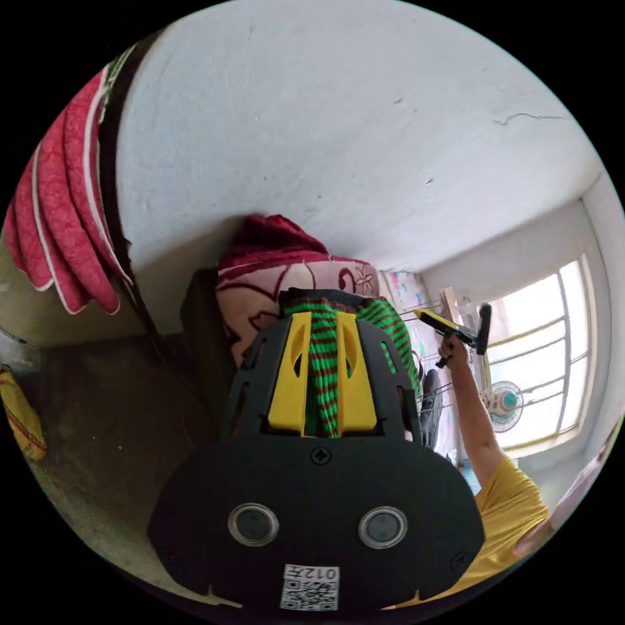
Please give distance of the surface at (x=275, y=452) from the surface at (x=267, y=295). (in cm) 27.3cm
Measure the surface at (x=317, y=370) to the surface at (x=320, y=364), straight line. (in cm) 0.9cm
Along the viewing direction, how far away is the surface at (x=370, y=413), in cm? 6.4cm
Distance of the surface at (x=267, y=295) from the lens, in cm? 30.0cm
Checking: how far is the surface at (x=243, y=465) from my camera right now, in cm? 4.2cm
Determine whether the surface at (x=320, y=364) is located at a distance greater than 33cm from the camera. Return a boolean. false
